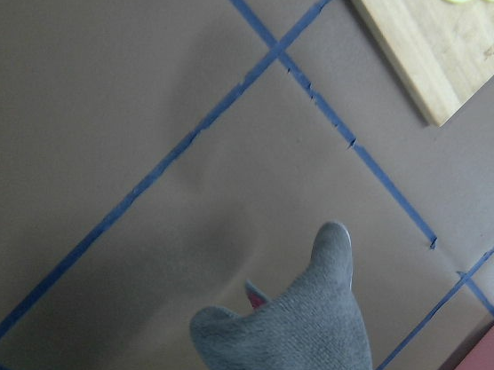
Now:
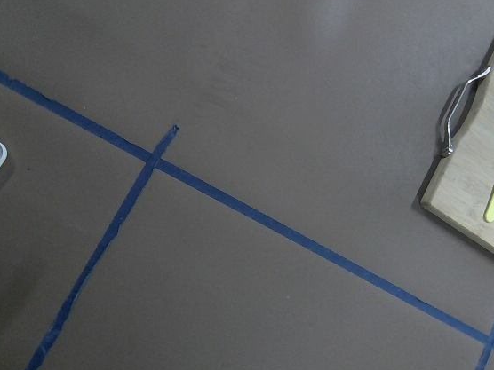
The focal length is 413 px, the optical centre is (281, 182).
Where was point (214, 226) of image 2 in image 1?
out of view
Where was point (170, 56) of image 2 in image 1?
out of view
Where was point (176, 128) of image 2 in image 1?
out of view
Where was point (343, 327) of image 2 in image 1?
out of view
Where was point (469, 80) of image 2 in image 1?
out of view
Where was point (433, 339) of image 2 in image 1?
[203, 7]
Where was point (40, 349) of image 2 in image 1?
out of view
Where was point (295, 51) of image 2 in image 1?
out of view
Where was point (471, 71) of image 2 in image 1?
out of view
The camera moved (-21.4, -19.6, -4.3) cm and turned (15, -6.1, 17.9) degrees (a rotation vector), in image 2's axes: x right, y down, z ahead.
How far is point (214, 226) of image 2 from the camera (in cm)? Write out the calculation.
Same point in image 1: out of view, so can't triangulate
Estimated depth ≈ 37.8 cm
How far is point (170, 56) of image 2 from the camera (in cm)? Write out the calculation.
Same point in image 1: out of view, so can't triangulate
Estimated depth ≈ 37.8 cm
